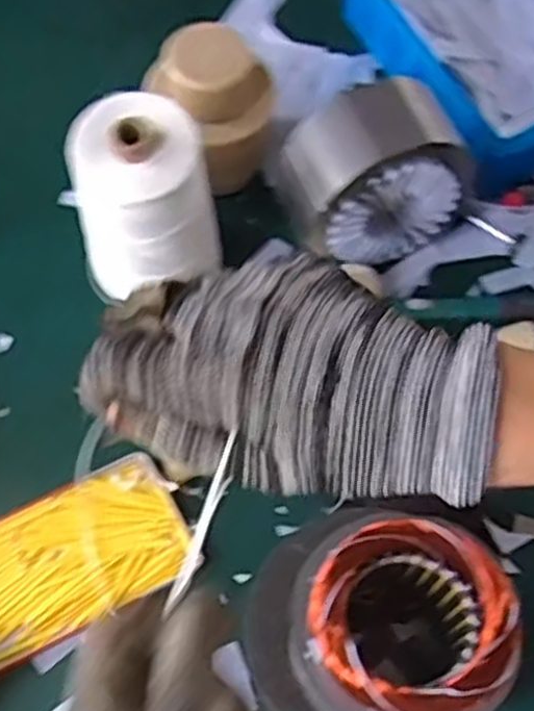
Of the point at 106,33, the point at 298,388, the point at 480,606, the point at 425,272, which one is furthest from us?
the point at 106,33

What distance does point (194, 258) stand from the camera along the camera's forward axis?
70.3 cm

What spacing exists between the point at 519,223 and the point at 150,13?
1.455 ft

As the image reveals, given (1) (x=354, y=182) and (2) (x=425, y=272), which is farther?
(2) (x=425, y=272)

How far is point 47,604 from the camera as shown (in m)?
0.627

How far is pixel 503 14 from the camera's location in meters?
0.853

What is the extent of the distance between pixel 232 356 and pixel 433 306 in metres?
0.481

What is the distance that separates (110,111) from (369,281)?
0.248 meters

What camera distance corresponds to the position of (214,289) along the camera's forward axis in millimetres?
293

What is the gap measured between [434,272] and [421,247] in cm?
3.2

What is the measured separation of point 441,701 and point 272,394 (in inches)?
11.73

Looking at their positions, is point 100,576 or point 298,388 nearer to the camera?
point 298,388

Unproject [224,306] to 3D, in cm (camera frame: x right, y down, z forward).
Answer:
(-1.4, -1.5, 28.1)

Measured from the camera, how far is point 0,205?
824mm

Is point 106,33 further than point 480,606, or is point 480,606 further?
point 106,33

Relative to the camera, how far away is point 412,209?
0.729 meters

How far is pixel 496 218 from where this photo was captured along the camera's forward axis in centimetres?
80.5

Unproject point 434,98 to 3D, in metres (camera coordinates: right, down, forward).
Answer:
(0.136, -0.203, 0.724)

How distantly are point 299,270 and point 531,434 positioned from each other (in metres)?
0.095

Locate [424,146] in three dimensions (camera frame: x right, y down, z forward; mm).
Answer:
(121, -156, 680)

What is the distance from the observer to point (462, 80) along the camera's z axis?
0.783 meters

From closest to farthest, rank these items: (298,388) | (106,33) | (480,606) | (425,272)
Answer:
(298,388)
(480,606)
(425,272)
(106,33)

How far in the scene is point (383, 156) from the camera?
678mm
